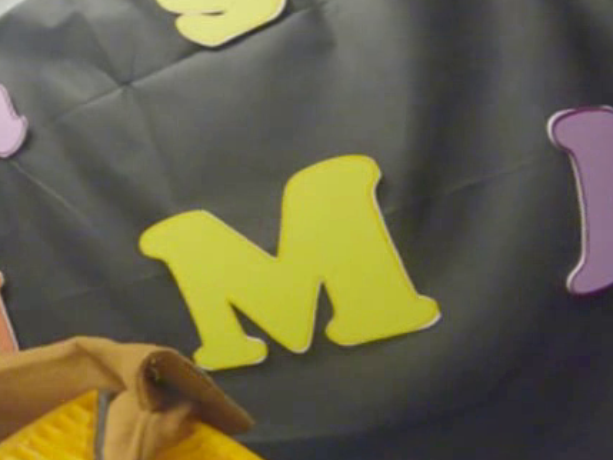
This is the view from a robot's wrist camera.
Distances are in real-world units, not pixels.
> Please estimate how far pixel (329,286) lies from pixel (480,65).
Roughly 384 mm in a straight line.
> Please estimate how far pixel (19,132) lies from pixel (437,360).
Roughly 789 mm in a straight line.
> Please estimate how far pixel (0,237) lies from pixel (433,197).
Roughly 739 mm in a straight line.
> Check which of pixel (437,360) and pixel (0,237) is farther from the camera.
Pixel (0,237) is farther.
> Please tell me the depth of pixel (329,286) as seen from the camera.
The depth is 602 mm.
> Depth reading at pixel (480,65)?
About 527 mm.
> How far away from the viewer does pixel (19,132) sit?
659 mm.
> Does the camera see pixel (433,197) from a shorter distance than pixel (105,179)?
yes
